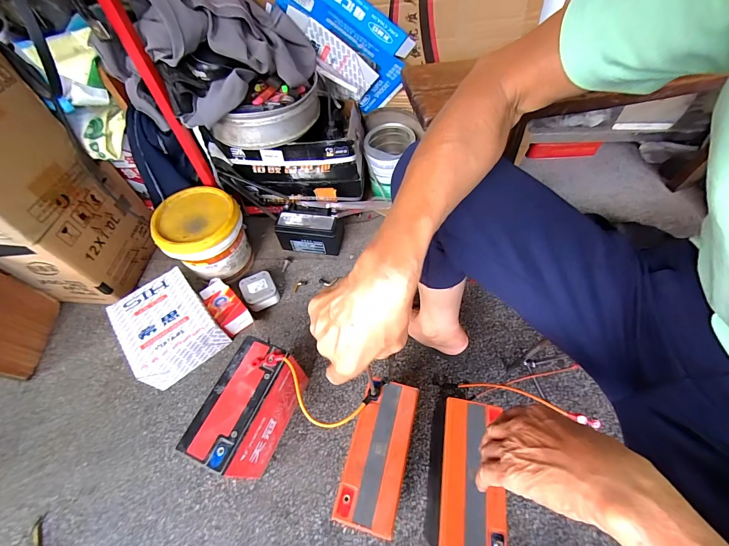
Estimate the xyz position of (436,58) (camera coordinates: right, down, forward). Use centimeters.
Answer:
(13.9, -41.6, 62.4)

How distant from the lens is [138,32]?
1.651ft

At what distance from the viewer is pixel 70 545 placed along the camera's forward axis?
51.3cm

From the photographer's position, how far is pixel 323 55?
0.681 m

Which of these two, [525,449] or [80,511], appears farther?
[80,511]

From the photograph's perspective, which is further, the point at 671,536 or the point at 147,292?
the point at 147,292

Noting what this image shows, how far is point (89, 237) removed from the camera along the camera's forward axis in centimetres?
65.2

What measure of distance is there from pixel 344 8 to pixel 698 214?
3.266 feet

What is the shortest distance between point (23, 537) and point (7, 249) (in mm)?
481

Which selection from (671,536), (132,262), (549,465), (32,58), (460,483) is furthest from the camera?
(132,262)

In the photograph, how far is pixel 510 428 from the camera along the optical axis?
0.932 ft

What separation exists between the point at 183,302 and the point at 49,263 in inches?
10.10

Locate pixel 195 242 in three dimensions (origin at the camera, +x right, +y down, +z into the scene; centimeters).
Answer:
(-33.1, -5.9, 63.2)

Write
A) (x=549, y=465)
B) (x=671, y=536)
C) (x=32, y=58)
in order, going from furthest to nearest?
(x=32, y=58), (x=549, y=465), (x=671, y=536)

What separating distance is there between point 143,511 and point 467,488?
52.9cm

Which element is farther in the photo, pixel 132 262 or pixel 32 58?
pixel 132 262

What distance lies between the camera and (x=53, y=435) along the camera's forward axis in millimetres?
601

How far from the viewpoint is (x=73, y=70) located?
0.523 metres

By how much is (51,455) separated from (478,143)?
33.65 inches

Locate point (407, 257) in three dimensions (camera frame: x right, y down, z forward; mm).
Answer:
(33, -12, 246)

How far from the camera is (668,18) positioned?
0.181m

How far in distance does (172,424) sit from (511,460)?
0.609 metres

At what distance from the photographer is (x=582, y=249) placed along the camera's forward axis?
0.355 metres
